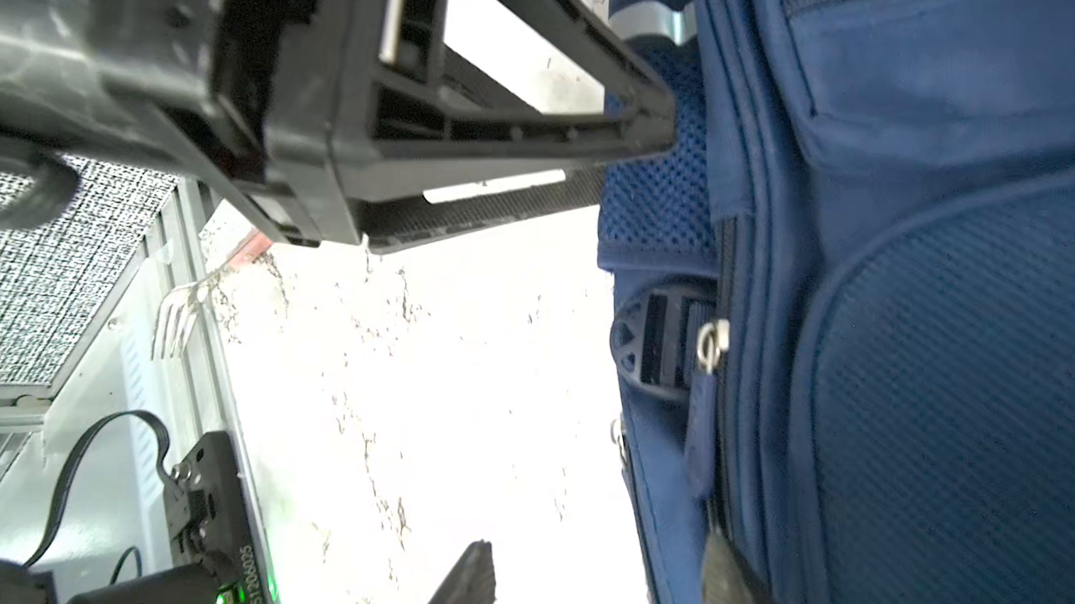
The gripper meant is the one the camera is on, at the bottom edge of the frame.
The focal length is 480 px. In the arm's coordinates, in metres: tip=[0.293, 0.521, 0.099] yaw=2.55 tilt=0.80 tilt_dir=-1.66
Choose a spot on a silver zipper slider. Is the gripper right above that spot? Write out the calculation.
Silver zipper slider: pixel (714, 335)
Spot straight below the gripper: (681, 532)
Error right in the picture ≈ 0.014 m
Error up in the picture ≈ 0.051 m
Picture right, in the arm's axes = (cos(yaw), sin(yaw)) = (cos(2.55), sin(2.55)) = (-0.830, 0.558)
Picture up, in the arm's axes = (-sin(yaw), cos(yaw)) = (-0.558, -0.830)
Move = error right × picture right + error up × picture up = 0.014 × (-0.830, 0.558) + 0.051 × (-0.558, -0.830) = (-0.040, -0.035) m
Target = tip + move = (0.293, 0.521) + (-0.040, -0.035) = (0.253, 0.486) m
Length of the move = √((-0.040)² + (-0.035)²) = 0.053 m
Lined up (within 0.02 m)? 0.053 ≥ 0.02, so no
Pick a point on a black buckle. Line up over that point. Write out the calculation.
Black buckle: pixel (652, 338)
Spot straight below the gripper: (681, 532)
Error right in the picture ≈ -0.005 m
Error up in the picture ≈ 0.051 m
Picture right, in the arm's axes = (cos(yaw), sin(yaw)) = (cos(2.55), sin(2.55)) = (-0.830, 0.558)
Picture up, in the arm's axes = (-sin(yaw), cos(yaw)) = (-0.558, -0.830)
Move = error right × picture right + error up × picture up = -0.005 × (-0.830, 0.558) + 0.051 × (-0.558, -0.830) = (-0.024, -0.045) m
Target = tip + move = (0.293, 0.521) + (-0.024, -0.045) = (0.269, 0.476) m
Length of the move = √((-0.024)² + (-0.045)²) = 0.051 m
Lined up to begin with (within 0.02 m)? 0.051 ≥ 0.02, so no
